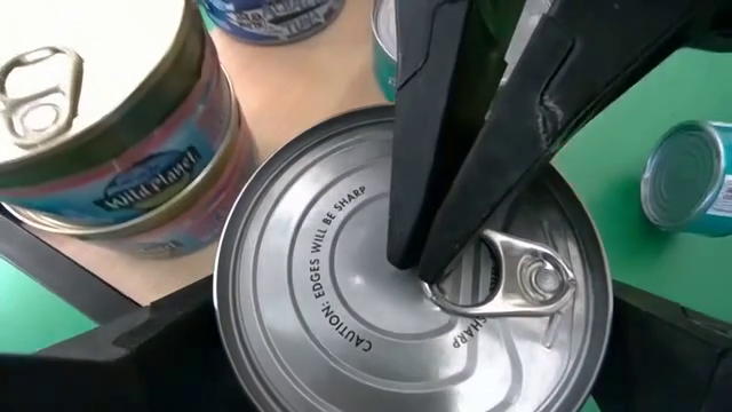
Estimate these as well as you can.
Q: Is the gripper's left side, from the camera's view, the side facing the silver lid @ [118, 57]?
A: yes
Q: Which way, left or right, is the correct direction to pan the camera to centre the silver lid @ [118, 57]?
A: left
